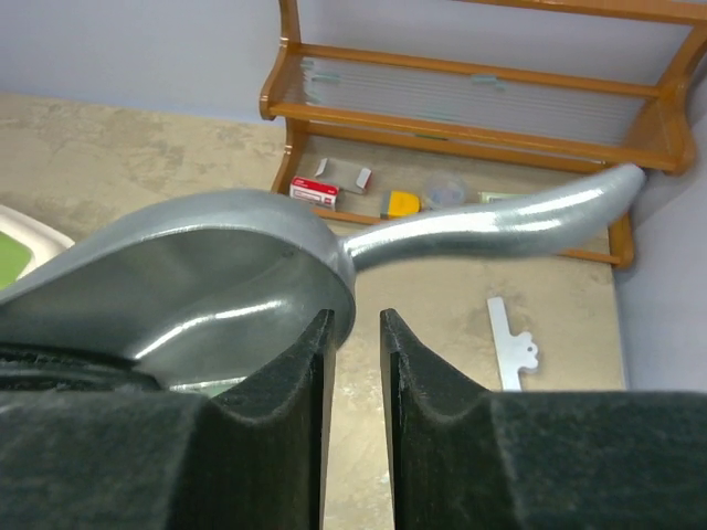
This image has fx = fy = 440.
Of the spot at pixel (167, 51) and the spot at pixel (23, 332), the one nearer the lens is the spot at pixel (23, 332).
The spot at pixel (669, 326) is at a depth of 46.9 centimetres.
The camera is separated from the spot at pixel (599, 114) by 55.8 centimetres.
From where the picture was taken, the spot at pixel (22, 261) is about 50.8 centimetres away.
